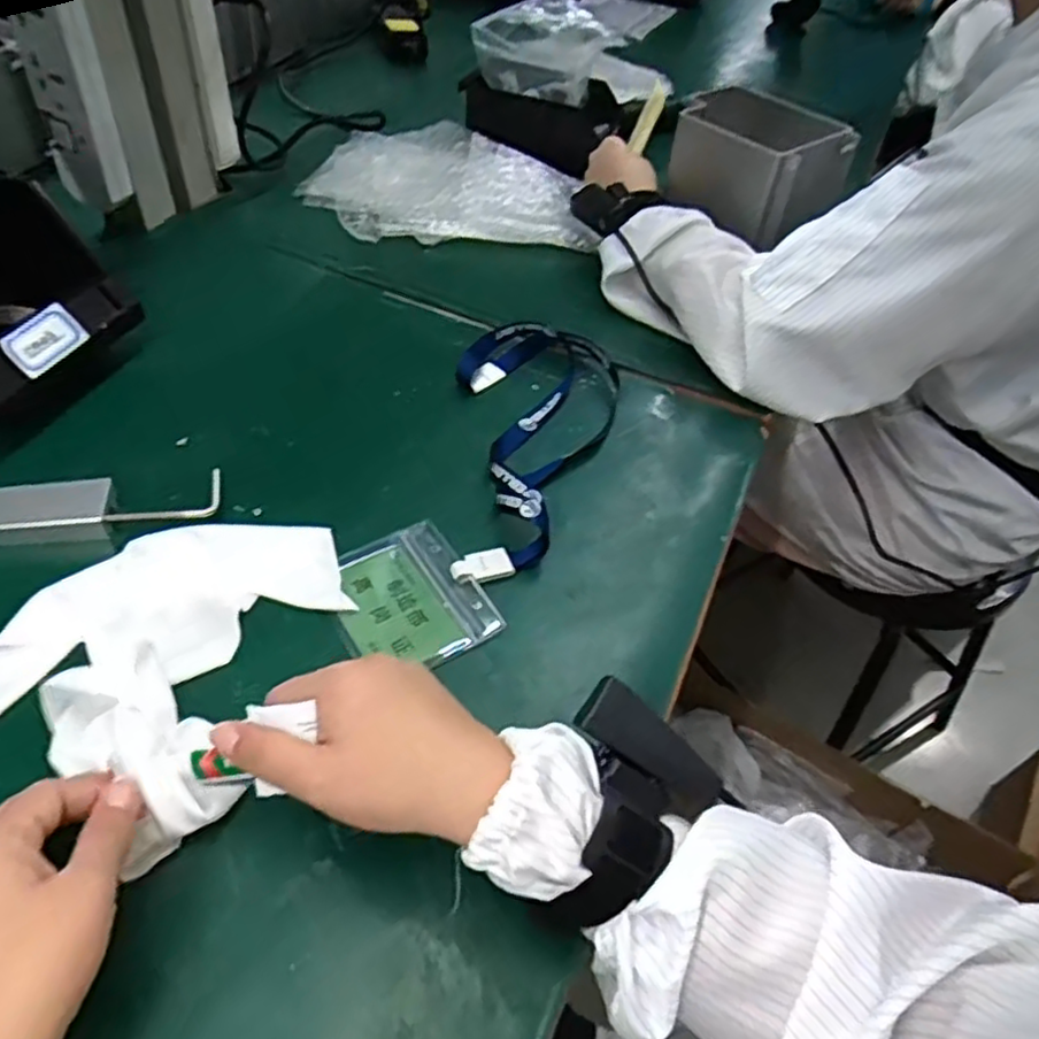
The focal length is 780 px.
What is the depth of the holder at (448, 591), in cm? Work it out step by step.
Edge pixels: (574, 333), (385, 652)
Actual size ~ 25.5 cm
Apparent size = sqrt((574 - 385)**2 + (652 - 333)**2) = 371 px
Distance = focal length * actual size / apparent size = 780 * 25.5 / 371 = 53.6 cm
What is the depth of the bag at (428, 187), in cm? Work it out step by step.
Edge pixels: (297, 185), (571, 198)
Actual size ~ 28.9 cm
Apparent size = sqrt((571 - 297)**2 + (198 - 185)**2) = 274 px
Distance = focal length * actual size / apparent size = 780 * 28.9 / 274 = 82.3 cm
